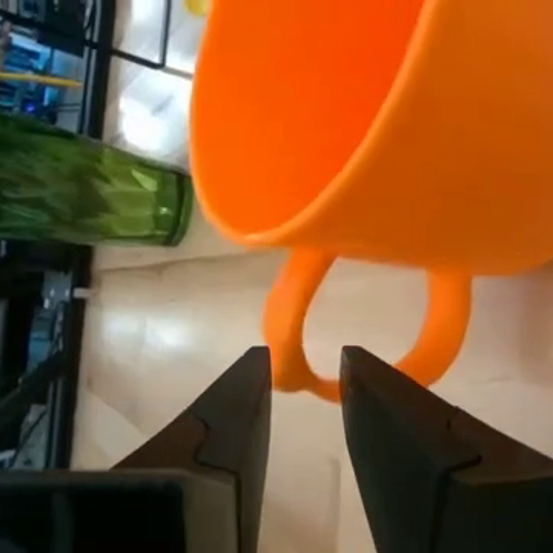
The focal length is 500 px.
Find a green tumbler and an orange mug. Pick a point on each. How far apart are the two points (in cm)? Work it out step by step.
Green tumbler: at (34, 183), depth ~ 30.6 cm
Orange mug: at (427, 135), depth ~ 7.4 cm
Difference in the image plane ~ 17.0 cm
Depth difference = 30.6 - 7.4 = 23.2 cm
Distance = sqrt(difference in the image plane**2 + depth difference**2) = sqrt(17.0**2 + 23.2**2) = 28.8 cm
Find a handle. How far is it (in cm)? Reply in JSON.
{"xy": [424, 363], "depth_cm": 13.4}
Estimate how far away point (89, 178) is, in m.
0.326
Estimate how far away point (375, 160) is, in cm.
7.4
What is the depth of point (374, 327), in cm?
19.6
